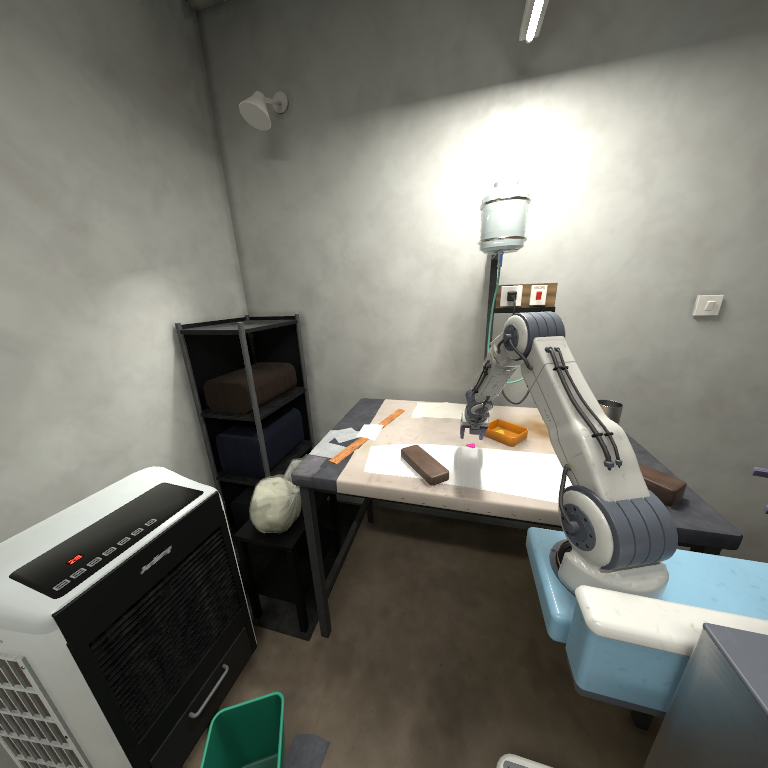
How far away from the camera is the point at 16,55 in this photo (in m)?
0.80

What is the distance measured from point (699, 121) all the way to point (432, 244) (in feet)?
3.24

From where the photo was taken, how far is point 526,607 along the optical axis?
49.85 inches

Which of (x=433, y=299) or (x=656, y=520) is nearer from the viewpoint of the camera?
(x=656, y=520)

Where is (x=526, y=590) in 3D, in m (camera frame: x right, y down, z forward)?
(0.664, 0.962, 1.337)

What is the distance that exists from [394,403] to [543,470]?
2.477ft

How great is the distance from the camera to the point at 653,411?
1.33 meters

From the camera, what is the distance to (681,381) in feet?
4.14

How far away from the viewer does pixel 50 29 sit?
0.86m

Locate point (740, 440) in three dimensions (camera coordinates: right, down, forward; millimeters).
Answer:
(1581, 251, 1274)

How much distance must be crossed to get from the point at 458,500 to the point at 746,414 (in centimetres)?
144.3

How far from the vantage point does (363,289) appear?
1.50 m

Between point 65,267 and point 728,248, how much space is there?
7.699ft

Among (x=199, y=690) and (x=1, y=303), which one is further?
(x=199, y=690)

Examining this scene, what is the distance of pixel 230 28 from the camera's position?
129.5 cm

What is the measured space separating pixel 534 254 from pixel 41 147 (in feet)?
5.69

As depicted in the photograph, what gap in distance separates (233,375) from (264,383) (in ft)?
0.56

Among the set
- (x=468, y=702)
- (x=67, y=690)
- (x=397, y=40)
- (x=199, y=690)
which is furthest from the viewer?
(x=397, y=40)

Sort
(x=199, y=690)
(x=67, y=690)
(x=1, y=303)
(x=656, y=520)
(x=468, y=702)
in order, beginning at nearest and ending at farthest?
(x=656, y=520) < (x=67, y=690) < (x=1, y=303) < (x=199, y=690) < (x=468, y=702)

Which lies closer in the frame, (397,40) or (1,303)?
(1,303)

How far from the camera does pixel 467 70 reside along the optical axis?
113.4cm

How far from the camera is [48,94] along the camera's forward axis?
86.5 cm

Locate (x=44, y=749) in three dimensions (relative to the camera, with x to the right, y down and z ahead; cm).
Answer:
(-81.7, 87.9, 69.1)
